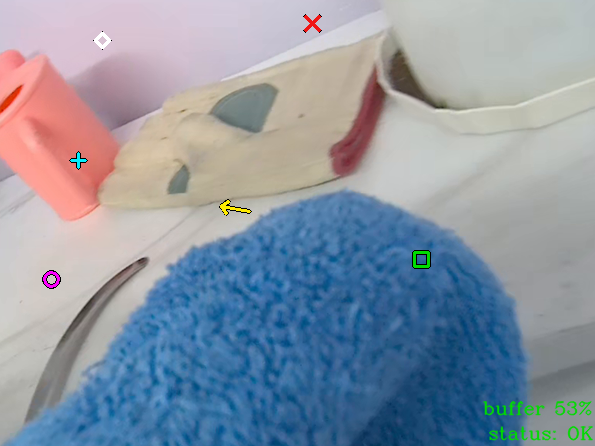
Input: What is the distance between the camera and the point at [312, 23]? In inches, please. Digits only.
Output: 19.3
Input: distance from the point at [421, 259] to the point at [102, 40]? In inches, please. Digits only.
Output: 20.8
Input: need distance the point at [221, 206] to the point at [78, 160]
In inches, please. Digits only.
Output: 6.2
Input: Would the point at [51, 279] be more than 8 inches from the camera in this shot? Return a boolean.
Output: true
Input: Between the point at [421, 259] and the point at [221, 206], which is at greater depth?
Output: point at [221, 206]
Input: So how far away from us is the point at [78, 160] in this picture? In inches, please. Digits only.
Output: 17.5
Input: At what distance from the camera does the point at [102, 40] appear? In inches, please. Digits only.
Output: 20.8
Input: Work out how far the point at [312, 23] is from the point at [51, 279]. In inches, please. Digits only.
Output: 12.4
